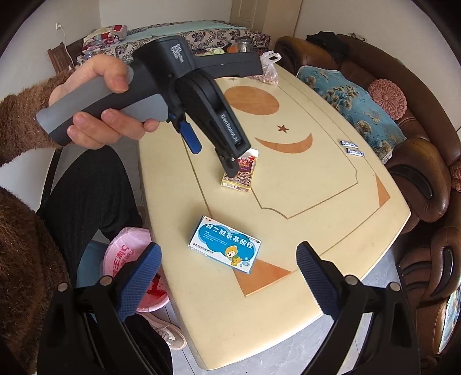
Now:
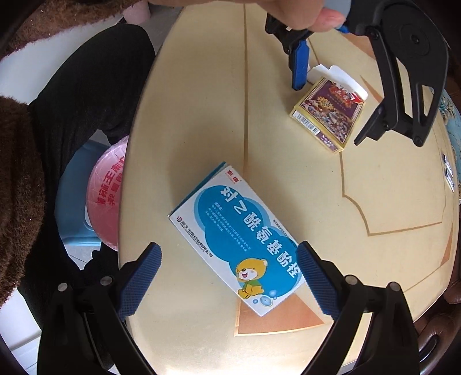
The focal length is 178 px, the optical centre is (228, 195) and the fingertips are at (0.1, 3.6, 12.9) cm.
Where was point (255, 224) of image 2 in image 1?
[224, 233]
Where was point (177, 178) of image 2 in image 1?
[184, 230]
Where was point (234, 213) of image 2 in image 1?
[214, 232]
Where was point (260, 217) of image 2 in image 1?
[225, 230]
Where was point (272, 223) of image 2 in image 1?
[230, 230]
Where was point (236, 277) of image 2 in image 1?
[227, 257]
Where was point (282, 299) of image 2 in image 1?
[253, 260]
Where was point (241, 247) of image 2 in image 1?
[223, 244]
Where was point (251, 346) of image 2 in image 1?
[257, 300]
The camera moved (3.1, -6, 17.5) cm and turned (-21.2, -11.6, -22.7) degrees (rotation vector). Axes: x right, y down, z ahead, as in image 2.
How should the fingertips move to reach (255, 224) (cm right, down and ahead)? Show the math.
Same point in image 1: (224, 233)
Lens distortion: small
Corrected for the turn = (224, 233) rotated by (21.2, 11.6, 22.7) degrees = (258, 171)
Shift in y = 171 - 224 = -53 px
Pixels from centre = 171 - 195 = -24 px
Depth = (focal length * move down - pixels from centre * move ahead) / shift = (178 * (-6) - (-24) * 17.5) / (-53) = (-1068 - (-420)) / (-53) = -648 / (-53) = 12.2 cm
Right of the camera = (x - centre x) * depth / focal length = (255 - 228) * 12.2 / 178 = 1.9 cm
Down from the camera = (y - centre y) * depth / focal length = (224 - 195) * 12.2 / 178 = 2.0 cm
From the fingertips = (right, down, depth) - fingertips = (1.9, 2.0, 12.2) - (0.1, 3.6, 12.9) = (1.8, -1.6, -0.7) cm
Between the fingers? maybe
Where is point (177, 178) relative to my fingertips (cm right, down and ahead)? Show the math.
Same point in image 1: (184, 230)
Lens distortion: small
Corrected for the turn = (184, 230) rotated by (21.2, 11.6, 22.7) degrees = (223, 152)
Shift in x = 223 - 177 = 46 px
Pixels from centre = 223 - 228 = -5 px
Depth = (focal length * move right - pixels from centre * move ahead) / shift = (178 * 3.1 - (-5) * 17.5) / 46 = (551.8 - (-87.5)) / 46 = 639.3 / 46 = 13.9 cm
Right of the camera = (x - centre x) * depth / focal length = (177 - 228) * 13.9 / 178 = -4.0 cm
Down from the camera = (y - centre y) * depth / focal length = (178 - 195) * 13.9 / 178 = -1.3 cm
From the fingertips = (right, down, depth) - fingertips = (-4.0, -1.3, 13.9) - (0.1, 3.6, 12.9) = (-4.1, -4.9, 1.0) cm
Between the fingers? no
